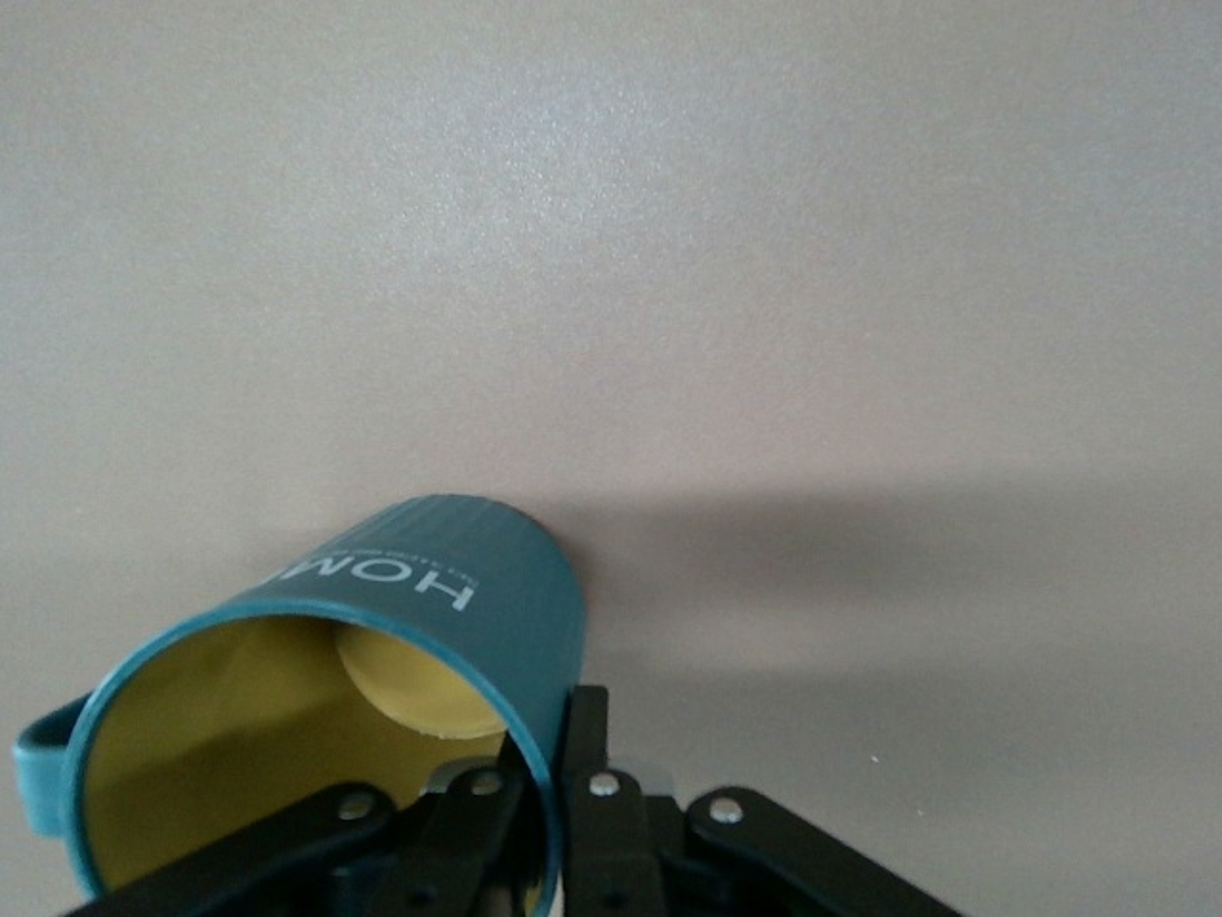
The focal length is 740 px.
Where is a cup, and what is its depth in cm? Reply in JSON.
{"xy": [422, 639], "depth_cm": 12.0}
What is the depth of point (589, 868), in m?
0.091
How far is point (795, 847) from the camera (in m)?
0.101
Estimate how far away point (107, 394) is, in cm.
21.6
